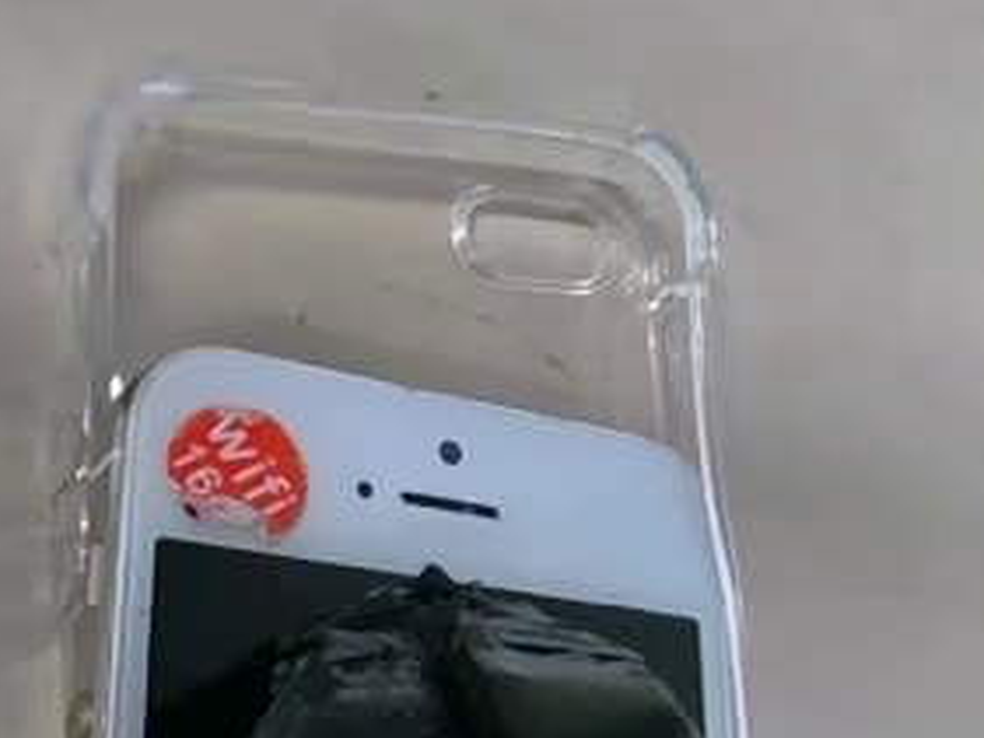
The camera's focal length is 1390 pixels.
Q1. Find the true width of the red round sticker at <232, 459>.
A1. approximately 0.011 meters

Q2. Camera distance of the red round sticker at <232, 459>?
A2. approximately 0.106 meters

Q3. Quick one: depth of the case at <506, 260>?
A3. approximately 0.130 meters

